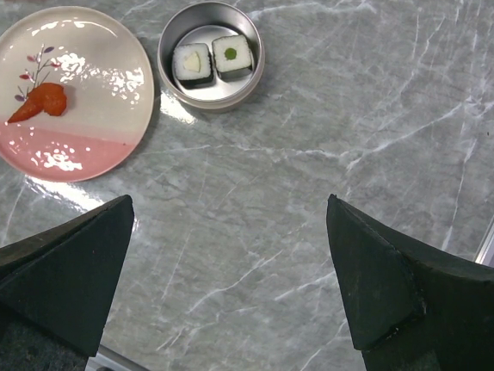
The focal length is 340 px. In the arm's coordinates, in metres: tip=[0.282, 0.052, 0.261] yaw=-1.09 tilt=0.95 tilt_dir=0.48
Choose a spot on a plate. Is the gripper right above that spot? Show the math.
Plate: at (75, 47)
Where the gripper would land: (238, 193)
Offset right in the picture ≈ -0.195 m
Offset up in the picture ≈ 0.175 m
Picture right, in the arm's axes = (cos(yaw), sin(yaw)) = (cos(-1.09), sin(-1.09)) = (0.462, -0.887)
Picture up, in the arm's axes = (-sin(yaw), cos(yaw)) = (0.887, 0.462)
Move = offset right * picture right + offset up * picture up = -0.195 * (0.462, -0.887) + 0.175 * (0.887, 0.462) = (0.065, 0.254) m
New position = tip + move = (0.282, 0.052) + (0.065, 0.254) = (0.347, 0.306) m
Length of the move = sqrt(0.065^2 + 0.254^2) = 0.262 m
Lined up (within 0.02 m)? 0.262 >= 0.02, so no
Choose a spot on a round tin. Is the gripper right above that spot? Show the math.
Round tin: at (205, 21)
Where the gripper would land: (238, 193)
Offset right in the picture ≈ -0.038 m
Offset up in the picture ≈ 0.198 m
Picture right, in the arm's axes = (cos(yaw), sin(yaw)) = (cos(-1.09), sin(-1.09)) = (0.462, -0.887)
Picture up, in the arm's axes = (-sin(yaw), cos(yaw)) = (0.887, 0.462)
Move = offset right * picture right + offset up * picture up = -0.038 * (0.462, -0.887) + 0.198 * (0.887, 0.462) = (0.158, 0.125) m
New position = tip + move = (0.282, 0.052) + (0.158, 0.125) = (0.440, 0.177) m
Length of the move = sqrt(0.158^2 + 0.125^2) = 0.201 m
Lined up (within 0.02 m)? 0.201 >= 0.02, so no
